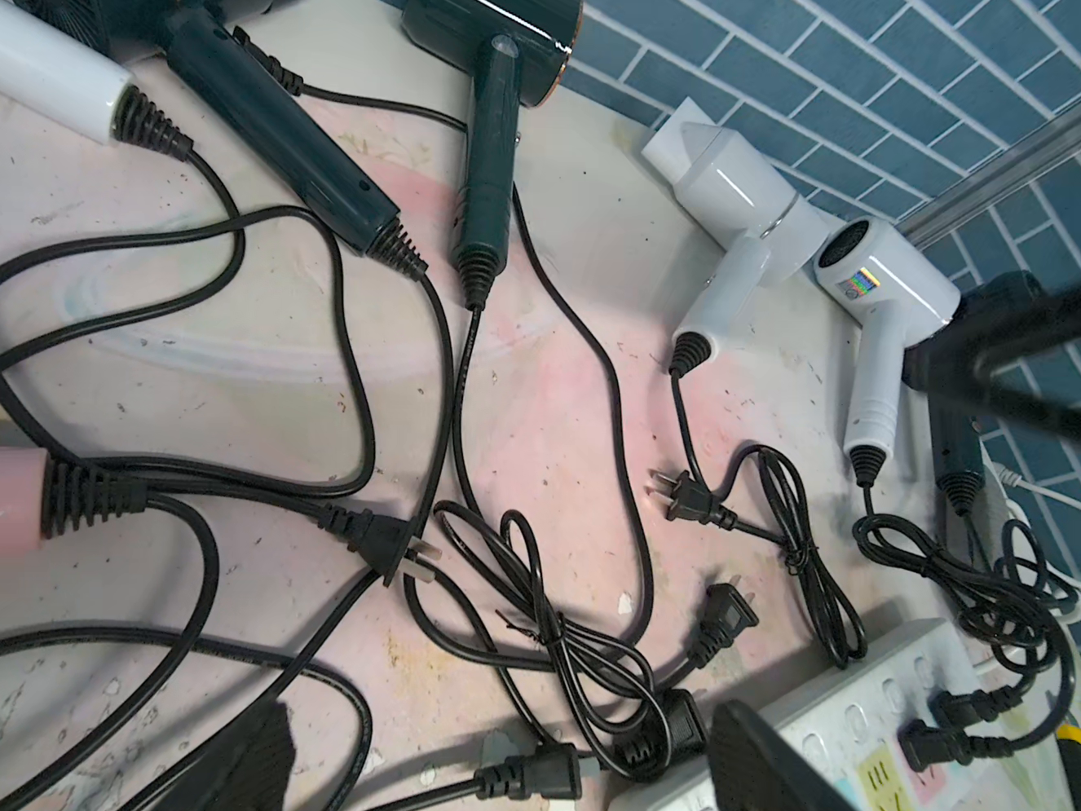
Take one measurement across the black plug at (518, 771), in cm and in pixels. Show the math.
Real size ~ 4.0 cm
Endpoints: (477, 771), (580, 771)
Apparent size = 580 - 477 = 103 px
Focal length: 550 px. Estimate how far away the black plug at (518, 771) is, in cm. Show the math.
Depth = focal length * real size / apparent size = 550 * 4.0 / 103 = 21.4 cm
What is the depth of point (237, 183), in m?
0.274
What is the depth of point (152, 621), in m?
0.192
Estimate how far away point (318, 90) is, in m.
0.319
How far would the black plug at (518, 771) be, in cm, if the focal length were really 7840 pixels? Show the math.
Depth = focal length * real size / apparent size = 7840 * 4.0 / 103 = 304.5 cm
